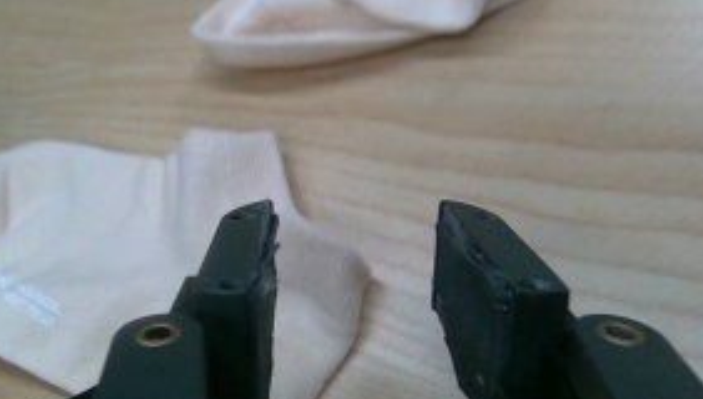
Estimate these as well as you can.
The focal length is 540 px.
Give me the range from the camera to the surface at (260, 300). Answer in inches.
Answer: Roughly 3in
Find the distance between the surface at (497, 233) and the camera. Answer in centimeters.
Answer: Roughly 9cm
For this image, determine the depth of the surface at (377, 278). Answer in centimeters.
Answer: Roughly 13cm
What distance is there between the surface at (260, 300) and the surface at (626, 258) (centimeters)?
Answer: Roughly 8cm
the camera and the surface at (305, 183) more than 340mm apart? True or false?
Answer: False
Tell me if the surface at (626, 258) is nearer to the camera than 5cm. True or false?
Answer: False
